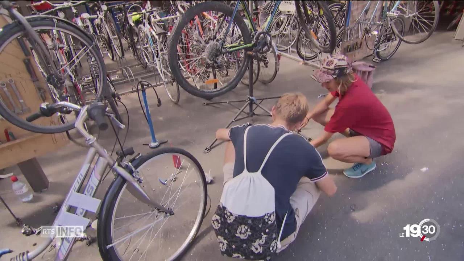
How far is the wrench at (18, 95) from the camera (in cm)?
164.6
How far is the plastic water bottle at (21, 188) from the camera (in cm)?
197.0
